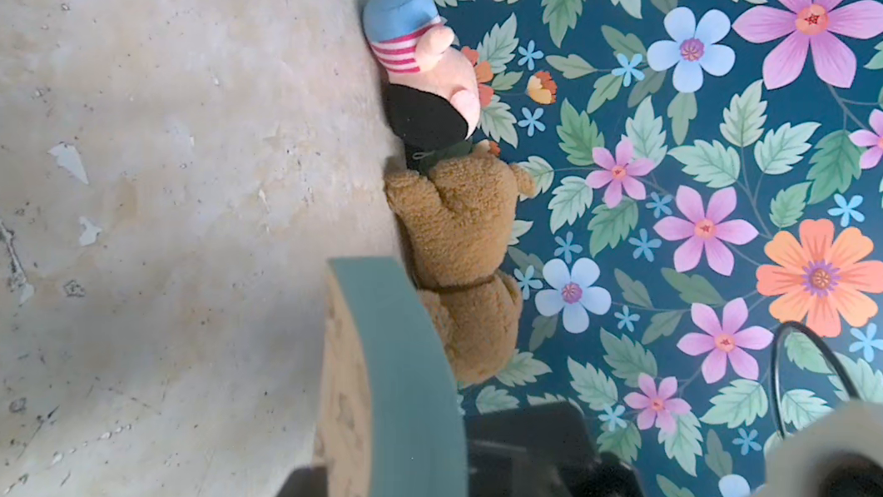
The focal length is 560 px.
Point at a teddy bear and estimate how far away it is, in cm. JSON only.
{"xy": [453, 207], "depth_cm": 61.2}
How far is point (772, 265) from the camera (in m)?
0.632
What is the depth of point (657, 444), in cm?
69.0
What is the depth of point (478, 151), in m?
0.635
